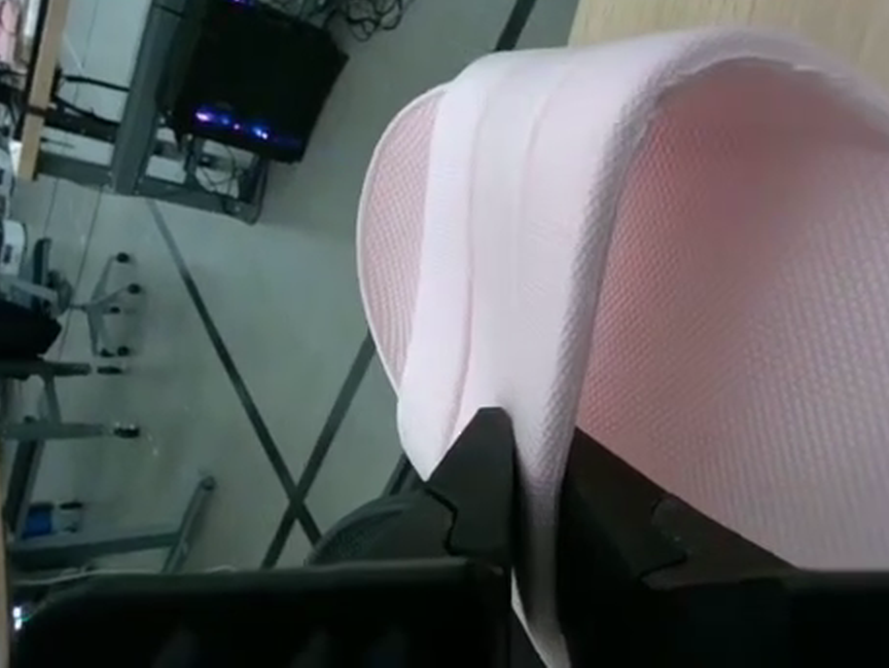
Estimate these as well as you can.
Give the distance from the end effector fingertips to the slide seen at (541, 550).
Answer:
26 millimetres.
